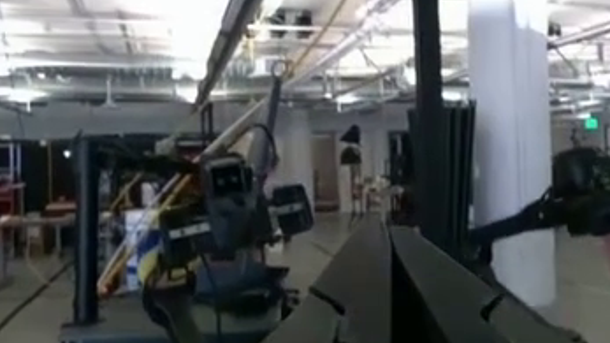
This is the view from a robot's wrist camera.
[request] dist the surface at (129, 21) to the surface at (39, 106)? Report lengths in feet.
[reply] 3.6 feet
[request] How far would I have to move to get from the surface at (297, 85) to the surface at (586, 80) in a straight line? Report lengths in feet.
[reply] 7.4 feet
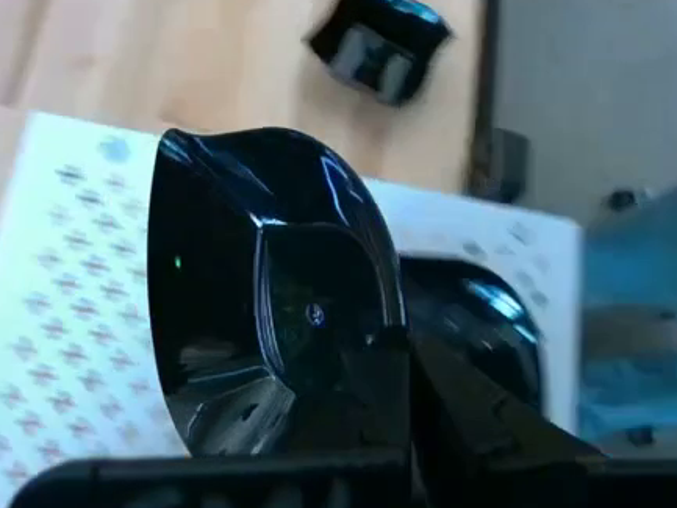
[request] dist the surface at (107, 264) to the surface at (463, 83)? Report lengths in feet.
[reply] 1.1 feet
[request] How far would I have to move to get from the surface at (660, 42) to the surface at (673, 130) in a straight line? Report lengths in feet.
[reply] 1.0 feet
